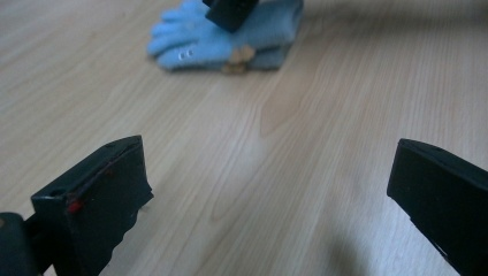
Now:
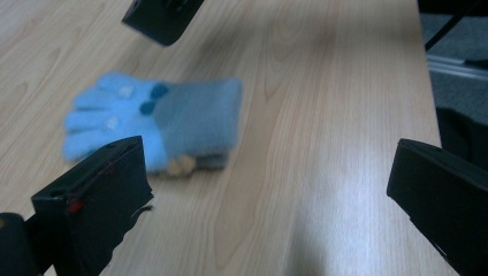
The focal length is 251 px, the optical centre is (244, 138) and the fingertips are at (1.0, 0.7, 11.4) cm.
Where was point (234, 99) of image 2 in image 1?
[296, 6]
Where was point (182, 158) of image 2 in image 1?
[244, 47]
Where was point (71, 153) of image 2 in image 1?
[152, 51]
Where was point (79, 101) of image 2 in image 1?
[165, 15]
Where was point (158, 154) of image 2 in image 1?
[224, 45]
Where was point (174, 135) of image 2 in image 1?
[239, 28]
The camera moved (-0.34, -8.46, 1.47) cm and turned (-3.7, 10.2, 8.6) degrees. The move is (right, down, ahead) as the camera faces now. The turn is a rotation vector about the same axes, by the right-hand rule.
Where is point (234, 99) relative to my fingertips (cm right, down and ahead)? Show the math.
Same point in image 1: (296, 6)
Lens distortion: small
Corrected for the turn = (296, 6) rotated by (3.7, -10.2, -8.6) degrees = (230, -17)
Shift in y = -17 - 99 = -116 px
Pixels from centre = -17 - 138 = -155 px
Depth = (focal length * move down - pixels from centre * move ahead) / shift = (251 * (-8.46) - (-155) * 1.47) / (-116) = (-2123.46 - (-227.85)) / (-116) = -1895.61 / (-116) = 16.3 cm
Right of the camera = (x - centre x) * depth / focal length = (234 - 244) * 16.3 / 251 = -0.6 cm
Down from the camera = (y - centre y) * depth / focal length = (99 - 138) * 16.3 / 251 = -2.5 cm
From the fingertips = (right, down, depth) - fingertips = (-0.6, -2.5, 16.3) - (1.0, 0.7, 11.4) = (-1.6, -3.2, 4.9) cm
Is that point where the fingertips would close? no
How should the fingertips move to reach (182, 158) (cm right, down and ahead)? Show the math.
Same point in image 1: (244, 47)
Lens distortion: small
Corrected for the turn = (244, 47) rotated by (3.7, -10.2, -8.6) degrees = (183, 31)
Shift in y = 31 - 158 = -127 px
Pixels from centre = 31 - 138 = -107 px
Depth = (focal length * move down - pixels from centre * move ahead) / shift = (251 * (-8.46) - (-107) * 1.47) / (-127) = (-2123.46 - (-157.29)) / (-127) = -1966.17 / (-127) = 15.5 cm
Right of the camera = (x - centre x) * depth / focal length = (182 - 244) * 15.5 / 251 = -3.8 cm
Down from the camera = (y - centre y) * depth / focal length = (158 - 138) * 15.5 / 251 = 1.2 cm
From the fingertips = (right, down, depth) - fingertips = (-3.8, 1.2, 15.5) - (1.0, 0.7, 11.4) = (-4.8, 0.5, 4.1) cm
Is that point where the fingertips would close? no
